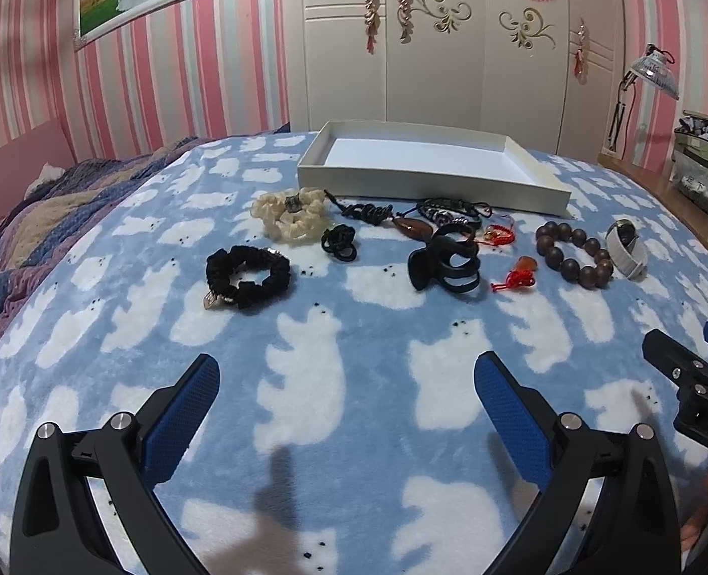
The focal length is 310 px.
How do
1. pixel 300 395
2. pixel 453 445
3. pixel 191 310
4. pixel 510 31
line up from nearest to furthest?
pixel 453 445 < pixel 300 395 < pixel 191 310 < pixel 510 31

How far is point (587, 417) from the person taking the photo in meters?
0.136

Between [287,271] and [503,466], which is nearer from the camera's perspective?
[503,466]

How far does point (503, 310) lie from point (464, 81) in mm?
1191

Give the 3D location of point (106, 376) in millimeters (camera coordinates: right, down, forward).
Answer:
(-165, 63, 154)

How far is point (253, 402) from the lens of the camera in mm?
155

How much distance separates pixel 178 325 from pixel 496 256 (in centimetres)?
26.3

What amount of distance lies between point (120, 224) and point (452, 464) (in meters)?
0.411

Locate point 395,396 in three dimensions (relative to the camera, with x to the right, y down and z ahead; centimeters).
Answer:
(2.3, 5.9, 16.1)

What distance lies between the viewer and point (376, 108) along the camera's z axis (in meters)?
1.094

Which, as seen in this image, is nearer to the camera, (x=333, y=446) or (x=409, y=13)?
(x=333, y=446)

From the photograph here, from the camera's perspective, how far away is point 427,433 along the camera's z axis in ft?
0.472

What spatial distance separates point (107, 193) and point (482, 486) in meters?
1.425

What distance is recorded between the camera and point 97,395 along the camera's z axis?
0.465 ft

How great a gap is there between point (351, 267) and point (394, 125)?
362mm

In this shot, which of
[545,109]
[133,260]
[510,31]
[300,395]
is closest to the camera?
[300,395]

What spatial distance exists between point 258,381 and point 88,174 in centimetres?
204.5

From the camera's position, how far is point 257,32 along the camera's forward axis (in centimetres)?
127.7

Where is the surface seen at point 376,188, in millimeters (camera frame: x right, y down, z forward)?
(25, -107, 323)

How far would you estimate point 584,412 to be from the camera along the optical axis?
140 millimetres

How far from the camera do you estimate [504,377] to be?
3.62 inches

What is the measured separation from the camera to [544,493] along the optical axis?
4.6cm

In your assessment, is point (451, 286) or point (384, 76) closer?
point (451, 286)
